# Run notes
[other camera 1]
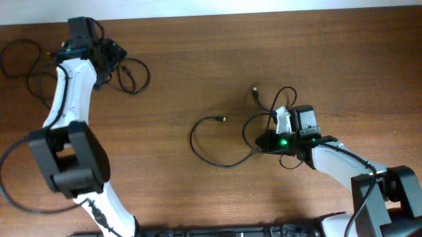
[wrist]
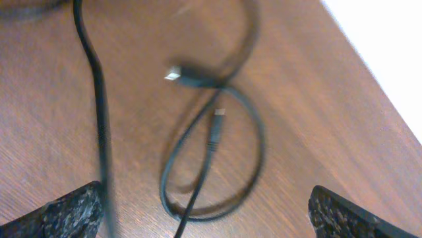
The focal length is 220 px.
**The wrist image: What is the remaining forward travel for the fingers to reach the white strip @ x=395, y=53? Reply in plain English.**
Around 20.1 cm to go.

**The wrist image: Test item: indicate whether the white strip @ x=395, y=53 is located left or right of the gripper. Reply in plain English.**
I'm going with right.

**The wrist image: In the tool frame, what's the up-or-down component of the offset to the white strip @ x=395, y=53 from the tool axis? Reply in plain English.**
Estimate: 3.1 cm up.

